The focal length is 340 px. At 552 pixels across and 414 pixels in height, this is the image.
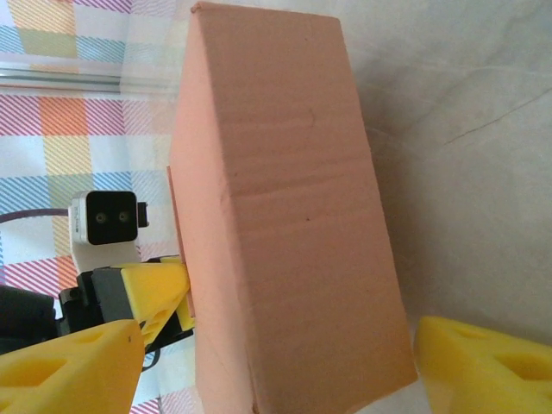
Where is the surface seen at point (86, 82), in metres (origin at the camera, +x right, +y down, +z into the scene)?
(-0.415, -0.282, 0.752)

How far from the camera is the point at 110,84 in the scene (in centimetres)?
77.7

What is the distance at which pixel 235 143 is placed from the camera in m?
0.076

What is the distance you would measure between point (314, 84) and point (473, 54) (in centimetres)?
4.2

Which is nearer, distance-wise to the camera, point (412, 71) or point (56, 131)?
point (412, 71)

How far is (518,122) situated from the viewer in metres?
0.078

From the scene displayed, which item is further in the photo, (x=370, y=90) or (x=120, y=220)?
(x=120, y=220)

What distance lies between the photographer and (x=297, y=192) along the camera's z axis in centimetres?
7.9

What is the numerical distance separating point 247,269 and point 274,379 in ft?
0.080

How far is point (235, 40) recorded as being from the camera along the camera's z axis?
80 millimetres

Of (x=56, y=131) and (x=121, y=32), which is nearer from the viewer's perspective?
(x=121, y=32)

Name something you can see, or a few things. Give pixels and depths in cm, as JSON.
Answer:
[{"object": "box", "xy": [294, 225], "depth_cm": 7.8}]

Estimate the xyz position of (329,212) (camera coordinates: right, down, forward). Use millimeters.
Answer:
(14, 1, 81)

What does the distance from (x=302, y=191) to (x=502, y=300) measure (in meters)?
0.059

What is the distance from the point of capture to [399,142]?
108 mm

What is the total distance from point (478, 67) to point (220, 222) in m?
0.075

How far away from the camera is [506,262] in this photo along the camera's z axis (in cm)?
8.4

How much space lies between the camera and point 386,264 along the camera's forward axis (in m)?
0.084
